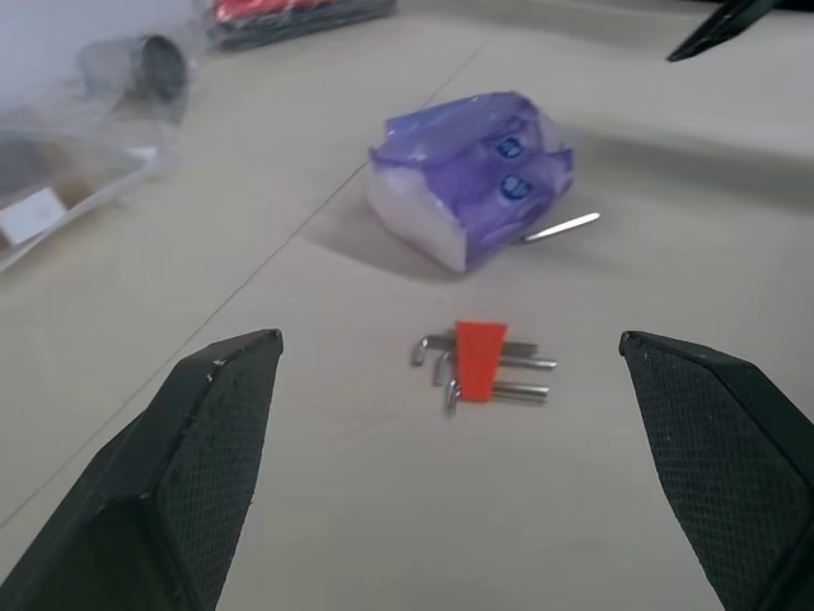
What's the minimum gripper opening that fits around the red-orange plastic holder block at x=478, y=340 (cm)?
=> 2.2 centimetres
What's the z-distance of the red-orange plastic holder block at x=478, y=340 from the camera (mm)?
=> 274 millimetres
